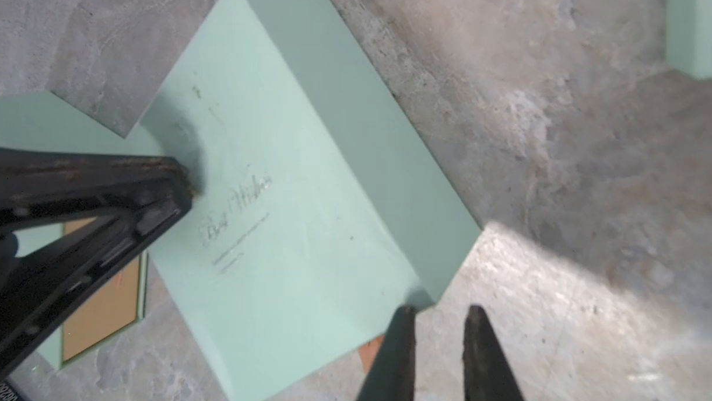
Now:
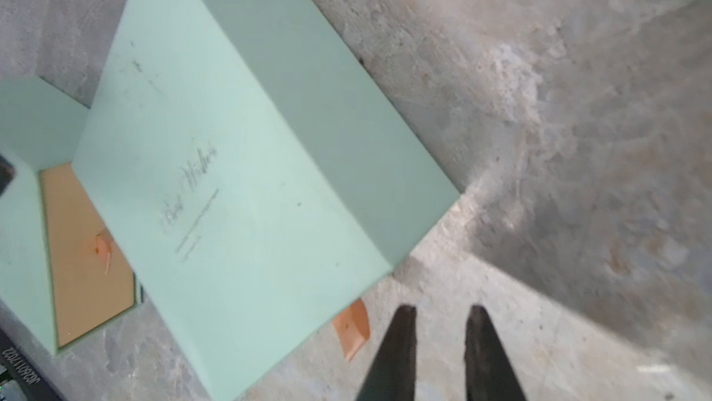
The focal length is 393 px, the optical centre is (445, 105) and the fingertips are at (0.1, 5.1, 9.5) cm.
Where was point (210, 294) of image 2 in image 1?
[240, 309]
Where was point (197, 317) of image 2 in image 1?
[224, 331]
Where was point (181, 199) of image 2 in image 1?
[227, 217]
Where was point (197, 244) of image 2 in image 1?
[238, 260]
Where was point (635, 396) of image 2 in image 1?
out of view
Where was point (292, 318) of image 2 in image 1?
[325, 337]
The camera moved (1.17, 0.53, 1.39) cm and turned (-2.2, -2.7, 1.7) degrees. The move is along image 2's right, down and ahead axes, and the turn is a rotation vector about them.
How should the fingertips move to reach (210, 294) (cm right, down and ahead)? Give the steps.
In image 1: (240, 309)
Lens distortion: small
Without the rotation = (240, 309) rotated by (2.2, 2.7, -1.7) degrees = (272, 291)
Parallax in x = 272 - 210 = 62 px
Pixels from centre = 272 - 445 = -173 px
Depth = (focal length * move right - pixels from centre * move ahead) / parallax = (393 * 1.17 - (-173) * 1.39) / 62 = (459.81 - (-240.47)) / 62 = 700.28 / 62 = 11.3 cm
Right of the camera ≈ -6.7 cm
Down from the camera ≈ 5.1 cm
From the fingertips = (right, down, depth) - fingertips = (-6.7, 5.1, 11.3) - (0.1, 5.1, 9.5) = (-6.8, 0.0, 1.8) cm
Between the fingers? no
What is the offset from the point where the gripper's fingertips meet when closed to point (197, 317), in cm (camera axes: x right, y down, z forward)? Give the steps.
In image 1: (224, 331)
Lens distortion: small
Without the rotation = (224, 331) rotated by (2.2, 2.7, -1.7) degrees = (258, 312)
Parallax in x = 258 - 197 = 61 px
Pixels from centre = 258 - 445 = -187 px
Depth = (focal length * move right - pixels from centre * move ahead) / parallax = (393 * 1.17 - (-187) * 1.39) / 61 = (459.81 - (-259.93)) / 61 = 719.74 / 61 = 11.8 cm
Right of the camera ≈ -7.4 cm
Down from the camera ≈ 5.9 cm
From the fingertips = (right, down, depth) - fingertips = (-7.4, 5.9, 11.8) - (0.1, 5.1, 9.5) = (-7.5, 0.8, 2.3) cm
Between the fingers? no
